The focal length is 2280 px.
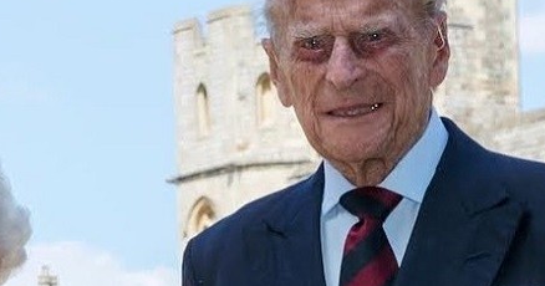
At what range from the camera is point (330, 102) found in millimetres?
4515

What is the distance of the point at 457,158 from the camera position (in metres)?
4.71

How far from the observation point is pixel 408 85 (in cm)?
455

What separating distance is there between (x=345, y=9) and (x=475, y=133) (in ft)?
68.4

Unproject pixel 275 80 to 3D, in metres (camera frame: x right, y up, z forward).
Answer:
(0.01, 0.13, 4.73)

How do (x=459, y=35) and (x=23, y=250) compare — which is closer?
(x=23, y=250)

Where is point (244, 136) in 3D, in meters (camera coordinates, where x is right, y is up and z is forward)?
(-0.44, 0.11, 35.95)

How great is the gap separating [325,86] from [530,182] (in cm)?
49

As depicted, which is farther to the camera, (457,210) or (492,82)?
(492,82)

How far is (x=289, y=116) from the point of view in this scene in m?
35.5

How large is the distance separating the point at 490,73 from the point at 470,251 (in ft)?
84.3

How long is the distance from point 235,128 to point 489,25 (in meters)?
6.49

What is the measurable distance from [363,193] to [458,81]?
25.1 meters

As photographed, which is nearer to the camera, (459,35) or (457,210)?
(457,210)

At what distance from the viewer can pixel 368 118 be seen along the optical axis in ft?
14.8

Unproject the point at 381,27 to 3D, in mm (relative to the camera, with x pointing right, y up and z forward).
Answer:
(215, 228, 4516)

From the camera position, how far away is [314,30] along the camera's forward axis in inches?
178

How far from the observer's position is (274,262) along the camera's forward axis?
4736 millimetres

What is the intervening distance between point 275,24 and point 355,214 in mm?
421

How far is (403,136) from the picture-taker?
15.0ft

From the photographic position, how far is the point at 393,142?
4.56 meters
